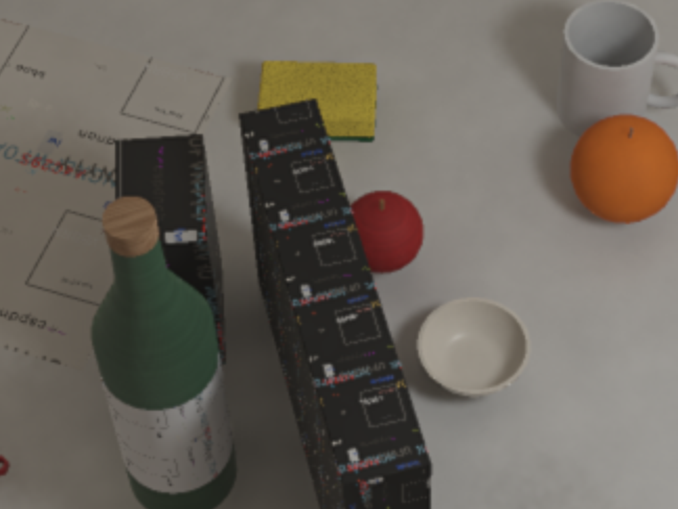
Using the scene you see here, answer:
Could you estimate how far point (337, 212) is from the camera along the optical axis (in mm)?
1123

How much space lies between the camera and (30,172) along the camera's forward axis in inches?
55.22

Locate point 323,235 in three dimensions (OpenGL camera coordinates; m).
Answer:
(-0.010, 0.012, -1.112)

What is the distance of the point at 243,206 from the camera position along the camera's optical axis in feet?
4.520

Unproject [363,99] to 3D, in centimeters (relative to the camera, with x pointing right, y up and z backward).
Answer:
(1.9, 12.3, -139.9)

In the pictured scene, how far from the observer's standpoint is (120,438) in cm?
116.3

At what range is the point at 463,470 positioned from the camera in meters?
1.237

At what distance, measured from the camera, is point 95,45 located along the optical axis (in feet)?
4.853

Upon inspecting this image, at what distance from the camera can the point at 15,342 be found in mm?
1311

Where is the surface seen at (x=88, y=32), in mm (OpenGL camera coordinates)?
(-210, 187, -1488)

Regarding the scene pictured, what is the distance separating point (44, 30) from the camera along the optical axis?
4.889 ft

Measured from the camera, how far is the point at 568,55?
1.354 metres
